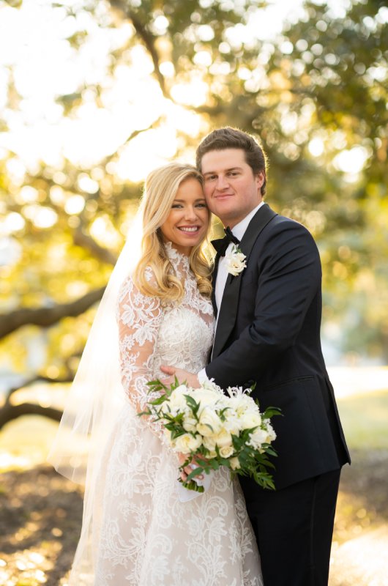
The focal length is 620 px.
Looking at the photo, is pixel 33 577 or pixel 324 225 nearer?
pixel 33 577

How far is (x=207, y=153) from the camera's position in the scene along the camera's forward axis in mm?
3492

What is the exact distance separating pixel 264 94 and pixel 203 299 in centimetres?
549

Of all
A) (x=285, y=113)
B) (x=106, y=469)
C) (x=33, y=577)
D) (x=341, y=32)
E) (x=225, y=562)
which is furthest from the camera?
(x=285, y=113)

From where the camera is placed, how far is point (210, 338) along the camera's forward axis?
3430 mm

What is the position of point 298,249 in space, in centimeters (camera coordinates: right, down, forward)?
(52, -22, 308)

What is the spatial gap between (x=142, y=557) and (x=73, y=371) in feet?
22.0

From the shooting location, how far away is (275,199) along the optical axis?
10.0m

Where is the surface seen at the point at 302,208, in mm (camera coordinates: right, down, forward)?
(1848, -1437, 10484)

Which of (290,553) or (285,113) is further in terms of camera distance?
(285,113)

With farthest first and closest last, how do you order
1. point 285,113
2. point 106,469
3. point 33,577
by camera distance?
point 285,113, point 33,577, point 106,469

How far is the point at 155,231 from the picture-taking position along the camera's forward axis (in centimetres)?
348

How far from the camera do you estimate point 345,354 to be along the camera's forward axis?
46969mm

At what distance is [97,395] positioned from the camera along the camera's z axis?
11.9 feet

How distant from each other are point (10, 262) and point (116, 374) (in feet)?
30.2

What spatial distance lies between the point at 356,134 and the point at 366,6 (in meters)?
2.15

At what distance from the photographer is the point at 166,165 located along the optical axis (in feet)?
11.5

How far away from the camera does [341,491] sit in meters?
8.30

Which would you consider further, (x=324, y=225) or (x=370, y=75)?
(x=324, y=225)

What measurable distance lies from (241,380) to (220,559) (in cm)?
85

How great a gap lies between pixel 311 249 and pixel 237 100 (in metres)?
5.48

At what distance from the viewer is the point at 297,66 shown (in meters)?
7.74

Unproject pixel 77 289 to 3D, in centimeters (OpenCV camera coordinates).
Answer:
(-273, -8, 1449)
